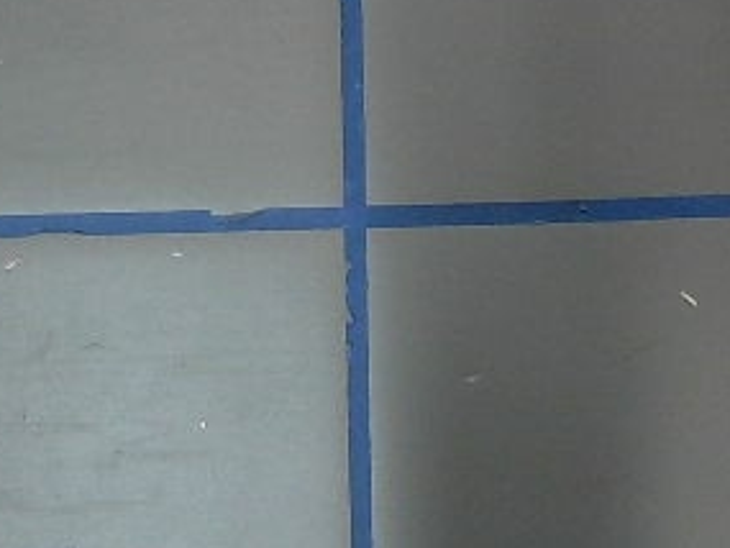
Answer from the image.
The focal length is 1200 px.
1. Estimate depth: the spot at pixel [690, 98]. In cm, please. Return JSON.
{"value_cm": 52.2}
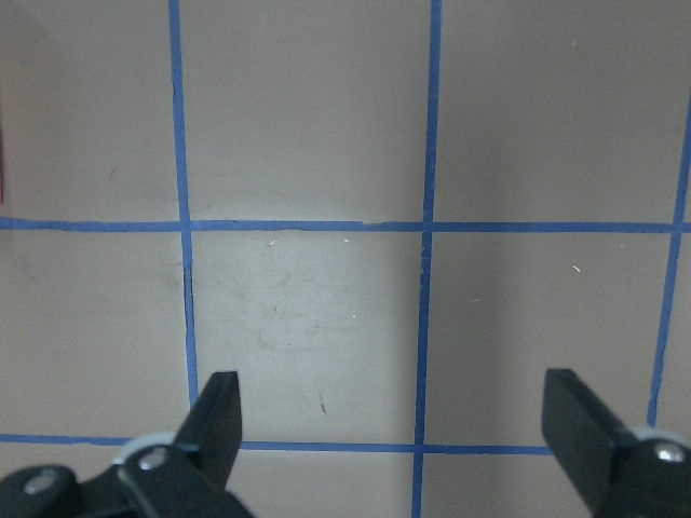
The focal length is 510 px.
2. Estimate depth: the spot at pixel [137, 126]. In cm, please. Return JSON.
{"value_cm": 47.9}
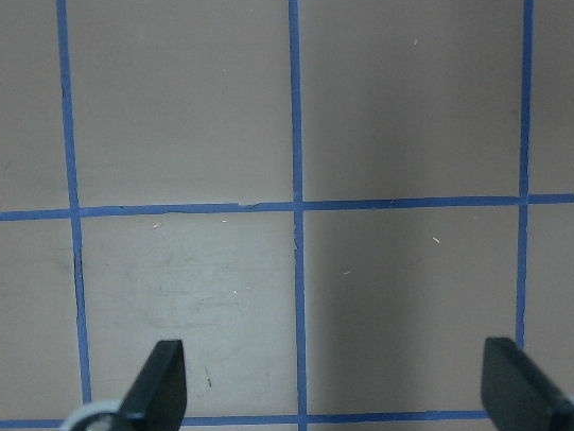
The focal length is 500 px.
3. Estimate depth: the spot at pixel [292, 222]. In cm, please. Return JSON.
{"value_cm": 52.9}
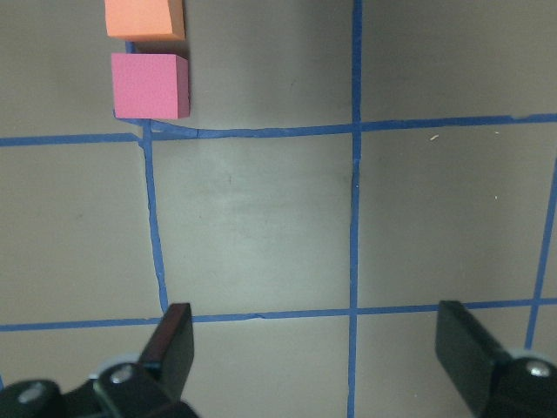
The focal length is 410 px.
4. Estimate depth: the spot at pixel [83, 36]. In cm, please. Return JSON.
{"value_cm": 42.1}
